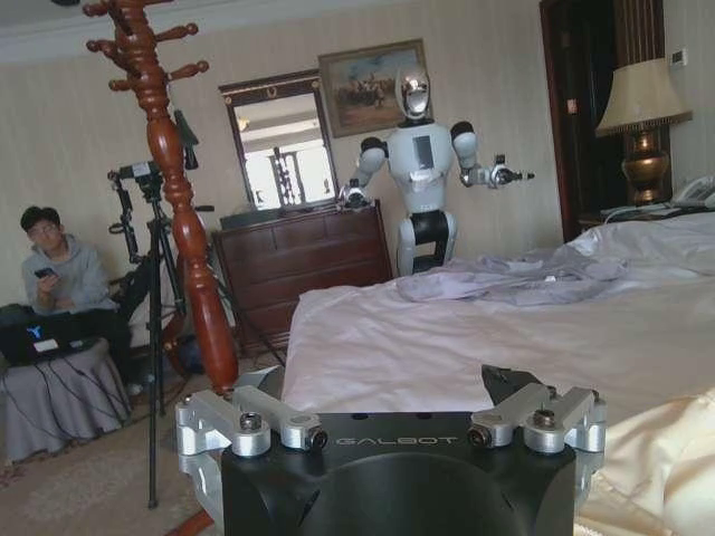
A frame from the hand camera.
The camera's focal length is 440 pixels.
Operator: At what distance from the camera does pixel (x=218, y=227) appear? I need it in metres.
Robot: 3.40
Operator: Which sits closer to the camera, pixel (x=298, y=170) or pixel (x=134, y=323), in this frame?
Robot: pixel (x=134, y=323)
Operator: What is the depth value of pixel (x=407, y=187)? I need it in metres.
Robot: 1.97
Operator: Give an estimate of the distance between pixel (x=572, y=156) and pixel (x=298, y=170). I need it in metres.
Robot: 2.19
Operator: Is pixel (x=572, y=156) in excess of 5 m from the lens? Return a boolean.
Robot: False
